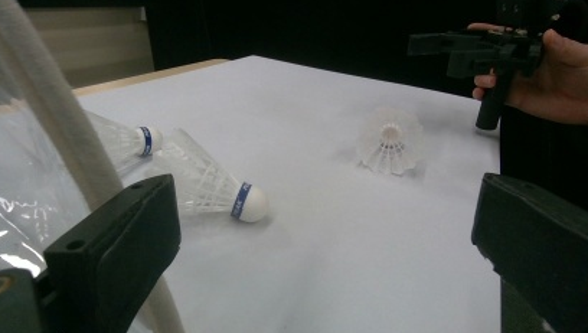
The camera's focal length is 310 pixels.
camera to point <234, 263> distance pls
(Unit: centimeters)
19 cm

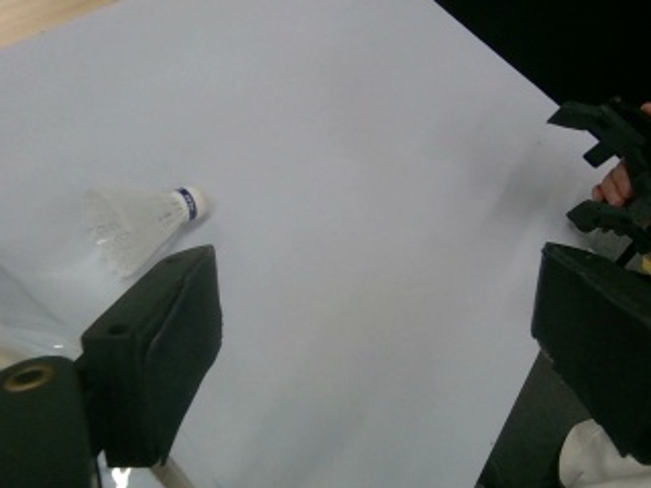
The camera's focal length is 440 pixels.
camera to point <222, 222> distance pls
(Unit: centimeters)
35 cm

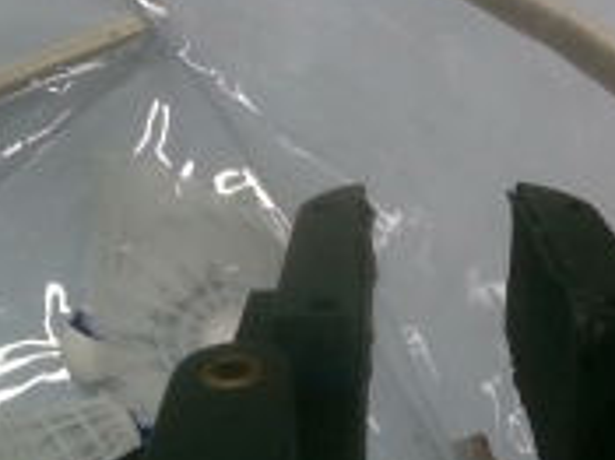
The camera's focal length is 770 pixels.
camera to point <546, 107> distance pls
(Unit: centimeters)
37 cm

